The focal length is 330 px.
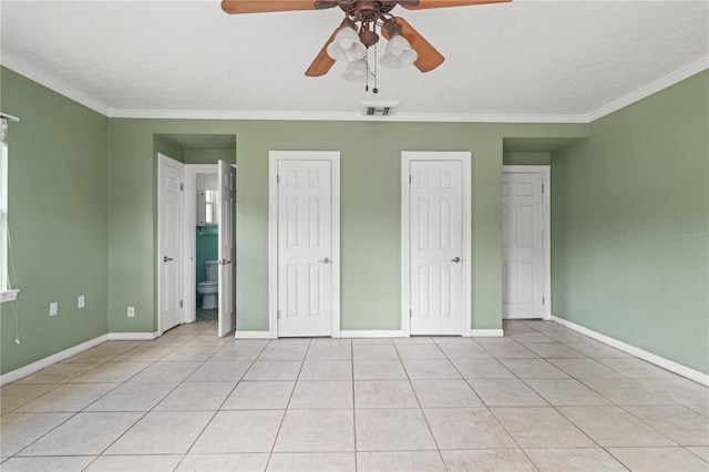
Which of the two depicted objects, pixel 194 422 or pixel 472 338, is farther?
pixel 472 338

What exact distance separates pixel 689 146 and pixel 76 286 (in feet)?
18.4

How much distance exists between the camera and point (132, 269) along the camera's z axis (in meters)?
3.67

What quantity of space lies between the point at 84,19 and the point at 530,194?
489cm

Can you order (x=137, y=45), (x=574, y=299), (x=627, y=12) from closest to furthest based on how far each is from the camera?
(x=627, y=12) < (x=137, y=45) < (x=574, y=299)

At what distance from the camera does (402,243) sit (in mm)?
3732

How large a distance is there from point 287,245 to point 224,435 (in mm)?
2087

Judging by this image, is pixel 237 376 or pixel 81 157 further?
pixel 81 157

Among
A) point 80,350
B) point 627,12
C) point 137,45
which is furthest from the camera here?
point 80,350

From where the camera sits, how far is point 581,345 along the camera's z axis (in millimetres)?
3520

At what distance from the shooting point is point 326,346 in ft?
11.4

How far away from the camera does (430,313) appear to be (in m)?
3.79

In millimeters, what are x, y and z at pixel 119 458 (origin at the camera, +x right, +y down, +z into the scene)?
(-1241, 1171, 1740)

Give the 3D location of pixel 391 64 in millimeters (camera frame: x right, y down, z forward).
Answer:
(197, -907, 1750)

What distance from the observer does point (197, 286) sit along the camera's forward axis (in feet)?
16.8

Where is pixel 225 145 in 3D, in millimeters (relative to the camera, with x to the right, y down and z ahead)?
(-1652, -1156, 4227)

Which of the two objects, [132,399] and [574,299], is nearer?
[132,399]

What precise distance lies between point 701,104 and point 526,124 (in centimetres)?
144

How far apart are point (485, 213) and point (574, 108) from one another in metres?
1.43

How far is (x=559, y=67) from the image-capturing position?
2707 millimetres

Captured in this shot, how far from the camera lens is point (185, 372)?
2.80 meters

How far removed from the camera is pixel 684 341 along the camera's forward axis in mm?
2754

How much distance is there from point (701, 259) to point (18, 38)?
5.39 metres
